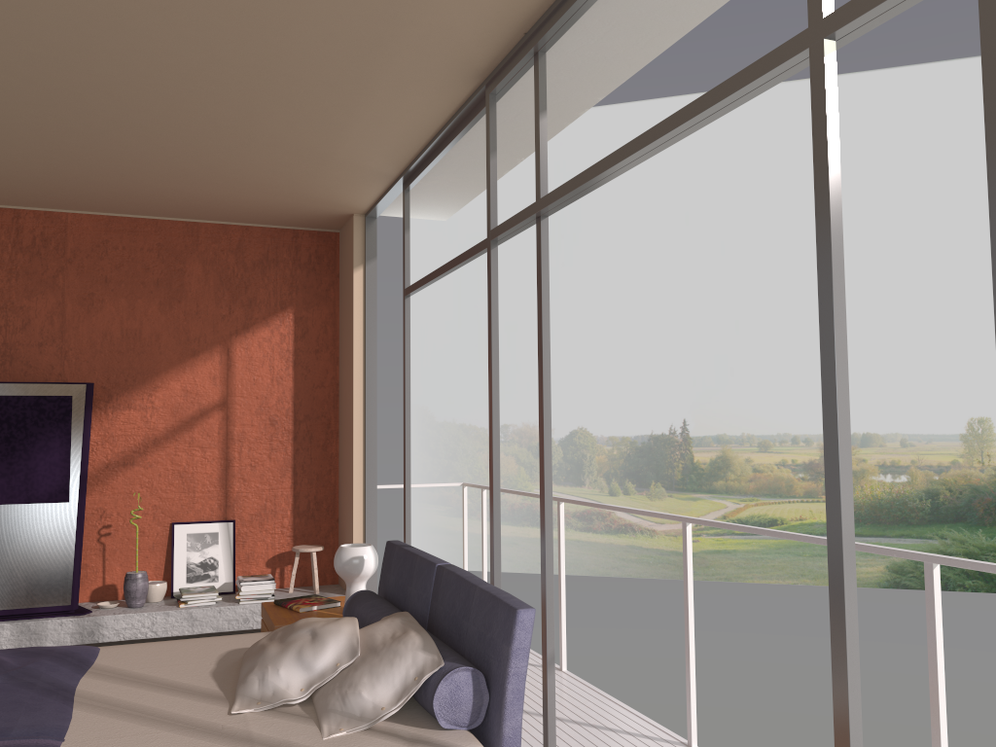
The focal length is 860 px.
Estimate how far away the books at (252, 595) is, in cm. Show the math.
Endpoints: (235, 597), (274, 594)
Physical span ≈ 28.8 cm
Span in pixels = √((274 − 235)² + (597 − 594)²) = 39 px
Distance = focal length × physical span / span in pixels = 860 × 28.8 / 39 = 635.1 cm
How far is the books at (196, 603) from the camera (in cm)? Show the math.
Endpoints: (178, 602), (220, 599)
Physical span ≈ 30.2 cm
Span in pixels = √((220 − 178)² + (602 − 599)²) = 42 px
Distance = focal length × physical span / span in pixels = 860 × 30.2 / 42 = 618.4 cm
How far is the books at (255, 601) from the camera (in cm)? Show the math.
Endpoints: (238, 601), (273, 600)
Physical span ≈ 26.5 cm
Span in pixels = √((273 − 238)² + (601 − 600)²) = 35 px
Distance = focal length × physical span / span in pixels = 860 × 26.5 / 35 = 651.1 cm
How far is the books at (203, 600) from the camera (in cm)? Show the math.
Endpoints: (179, 601), (222, 598)
Physical span ≈ 31.0 cm
Span in pixels = √((222 − 179)² + (601 − 598)²) = 43 px
Distance = focal length × physical span / span in pixels = 860 × 31.0 / 43 = 620.0 cm
